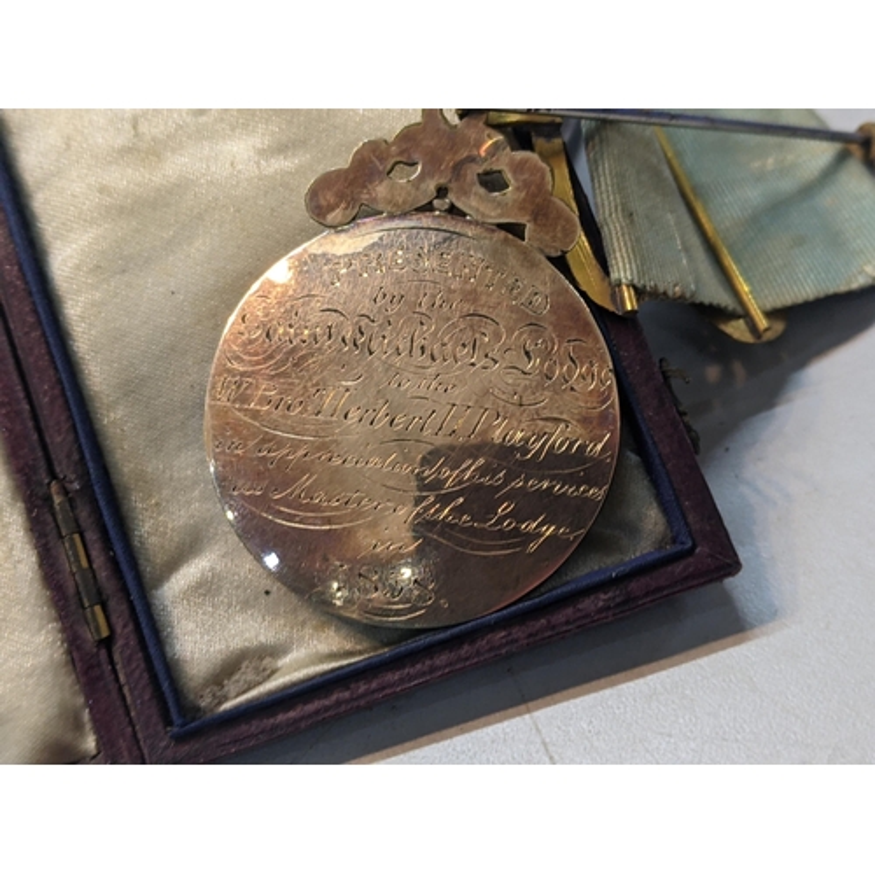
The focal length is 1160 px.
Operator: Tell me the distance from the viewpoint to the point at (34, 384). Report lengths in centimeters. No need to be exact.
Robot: Depth: 12 centimetres.
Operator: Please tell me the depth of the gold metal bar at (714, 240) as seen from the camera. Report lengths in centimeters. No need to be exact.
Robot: I'd estimate 14 centimetres.
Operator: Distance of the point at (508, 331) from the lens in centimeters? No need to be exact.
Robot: I'd estimate 12 centimetres.
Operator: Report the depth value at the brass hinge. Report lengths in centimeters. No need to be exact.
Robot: About 12 centimetres.
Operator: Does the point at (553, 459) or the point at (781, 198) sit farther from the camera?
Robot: It would be the point at (781, 198).
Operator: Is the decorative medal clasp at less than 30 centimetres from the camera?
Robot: Yes.
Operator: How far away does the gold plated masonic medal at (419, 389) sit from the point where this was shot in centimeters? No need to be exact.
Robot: Maybe 12 centimetres.
